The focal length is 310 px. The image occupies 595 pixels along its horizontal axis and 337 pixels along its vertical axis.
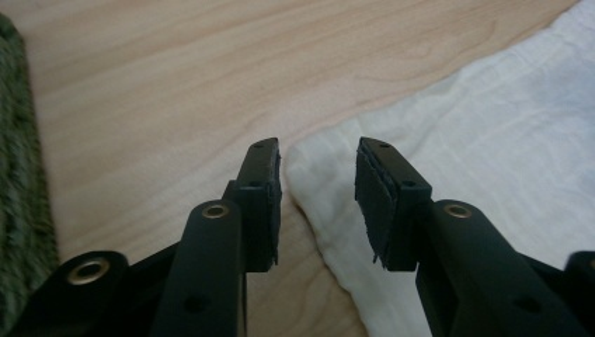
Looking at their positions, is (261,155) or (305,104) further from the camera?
(305,104)

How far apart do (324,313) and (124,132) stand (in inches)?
4.43

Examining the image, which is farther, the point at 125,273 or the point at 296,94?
the point at 296,94

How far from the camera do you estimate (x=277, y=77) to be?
0.466 feet

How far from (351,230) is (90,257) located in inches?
3.25

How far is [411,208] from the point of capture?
0.248 feet

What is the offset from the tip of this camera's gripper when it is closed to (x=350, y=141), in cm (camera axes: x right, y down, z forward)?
(1.2, -1.4, 1.7)

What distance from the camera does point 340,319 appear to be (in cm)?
10.4

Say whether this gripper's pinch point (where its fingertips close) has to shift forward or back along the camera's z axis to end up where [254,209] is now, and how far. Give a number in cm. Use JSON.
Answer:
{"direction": "back", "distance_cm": 3.4}

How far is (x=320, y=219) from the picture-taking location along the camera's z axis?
11.7cm

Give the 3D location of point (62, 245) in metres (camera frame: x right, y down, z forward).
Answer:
(-0.091, 0.029, 0.116)

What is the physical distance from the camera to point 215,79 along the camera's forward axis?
143 millimetres

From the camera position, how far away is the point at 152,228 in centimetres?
11.8

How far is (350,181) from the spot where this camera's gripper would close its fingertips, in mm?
16

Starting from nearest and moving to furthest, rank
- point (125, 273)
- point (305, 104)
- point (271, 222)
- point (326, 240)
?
point (125, 273) → point (271, 222) → point (326, 240) → point (305, 104)

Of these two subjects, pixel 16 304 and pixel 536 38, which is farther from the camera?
pixel 536 38

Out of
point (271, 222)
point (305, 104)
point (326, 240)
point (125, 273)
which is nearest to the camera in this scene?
point (125, 273)

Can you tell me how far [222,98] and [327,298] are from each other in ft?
0.312

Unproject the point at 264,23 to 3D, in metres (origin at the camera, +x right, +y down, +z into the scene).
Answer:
(-0.017, -0.074, 0.155)

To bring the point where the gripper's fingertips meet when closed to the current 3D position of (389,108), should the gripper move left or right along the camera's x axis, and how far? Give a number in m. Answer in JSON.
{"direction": "right", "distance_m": 0.030}

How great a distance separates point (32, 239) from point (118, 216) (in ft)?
0.087

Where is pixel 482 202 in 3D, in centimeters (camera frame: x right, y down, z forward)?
(7.1, 1.3, 11.7)

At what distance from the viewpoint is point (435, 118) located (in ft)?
0.431

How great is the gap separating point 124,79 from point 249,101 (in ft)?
0.206

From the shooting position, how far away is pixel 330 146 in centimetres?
12.8

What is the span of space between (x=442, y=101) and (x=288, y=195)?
0.263 feet

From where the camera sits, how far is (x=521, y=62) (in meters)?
0.141
